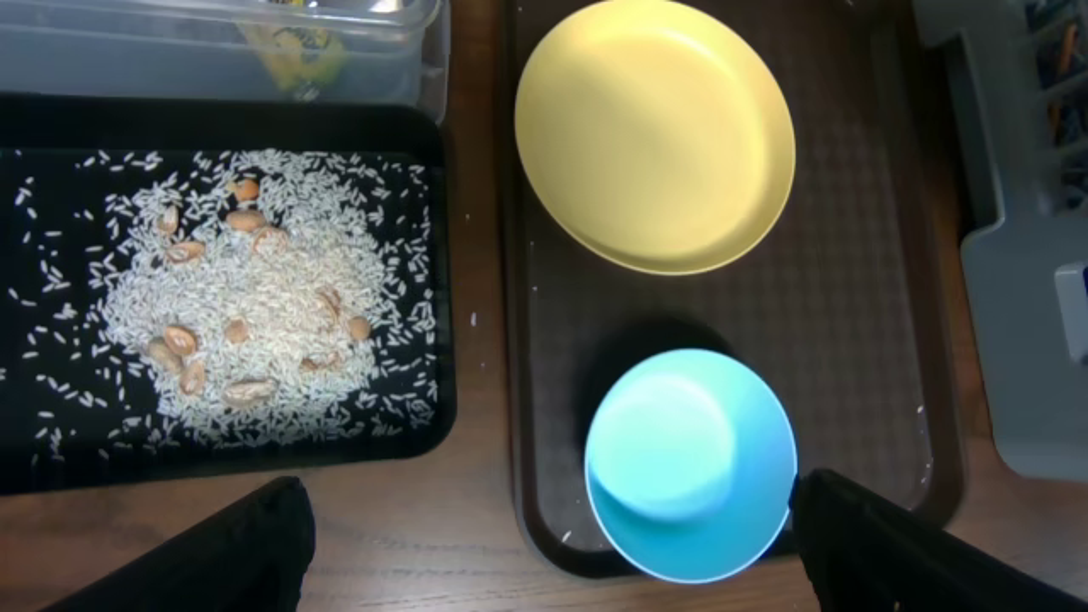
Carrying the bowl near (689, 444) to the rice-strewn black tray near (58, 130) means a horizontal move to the left in the frame.
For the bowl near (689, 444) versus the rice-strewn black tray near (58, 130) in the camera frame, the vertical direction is down.
